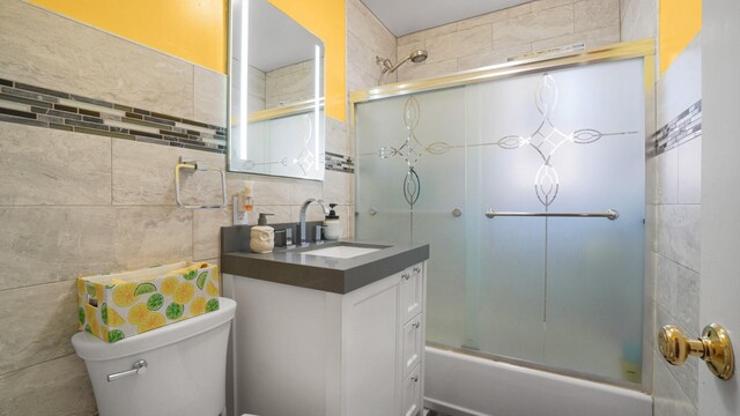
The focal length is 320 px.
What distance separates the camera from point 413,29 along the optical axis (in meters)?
2.59

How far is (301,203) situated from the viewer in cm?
170

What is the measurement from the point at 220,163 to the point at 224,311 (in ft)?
1.95

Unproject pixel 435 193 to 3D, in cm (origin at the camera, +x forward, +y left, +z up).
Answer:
(196, -40, 9)

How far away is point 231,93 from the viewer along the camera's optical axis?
133cm

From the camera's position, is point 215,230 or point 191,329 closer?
point 191,329

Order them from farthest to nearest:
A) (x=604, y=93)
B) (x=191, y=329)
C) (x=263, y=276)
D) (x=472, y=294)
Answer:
1. (x=472, y=294)
2. (x=604, y=93)
3. (x=263, y=276)
4. (x=191, y=329)

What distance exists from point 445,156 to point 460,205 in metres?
0.31

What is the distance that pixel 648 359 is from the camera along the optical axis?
143 cm

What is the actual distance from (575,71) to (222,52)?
1.64 metres

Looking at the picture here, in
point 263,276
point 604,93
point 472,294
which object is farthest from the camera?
point 472,294

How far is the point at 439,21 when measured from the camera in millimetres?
2473

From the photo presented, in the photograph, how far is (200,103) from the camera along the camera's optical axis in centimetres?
122

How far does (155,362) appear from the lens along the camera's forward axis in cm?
86

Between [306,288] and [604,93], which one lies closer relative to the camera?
[306,288]

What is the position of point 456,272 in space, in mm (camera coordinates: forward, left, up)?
(1892, -508, -379)

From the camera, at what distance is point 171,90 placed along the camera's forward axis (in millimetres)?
1129

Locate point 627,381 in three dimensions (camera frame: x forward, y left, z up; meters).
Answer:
(1.48, -1.19, -0.80)

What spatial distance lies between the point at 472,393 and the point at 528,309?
1.73 feet

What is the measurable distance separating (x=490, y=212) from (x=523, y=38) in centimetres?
137

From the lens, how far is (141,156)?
104 cm

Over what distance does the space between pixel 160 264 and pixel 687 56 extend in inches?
74.1

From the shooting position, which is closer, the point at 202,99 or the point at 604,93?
the point at 202,99
